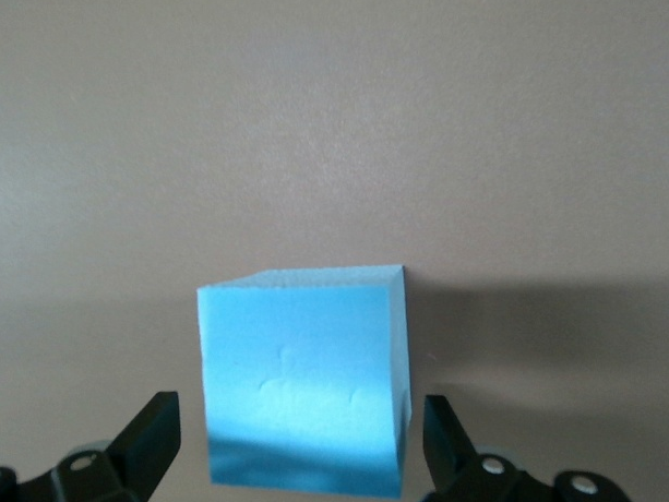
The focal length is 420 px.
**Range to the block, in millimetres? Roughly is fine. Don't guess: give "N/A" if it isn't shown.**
114

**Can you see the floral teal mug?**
no

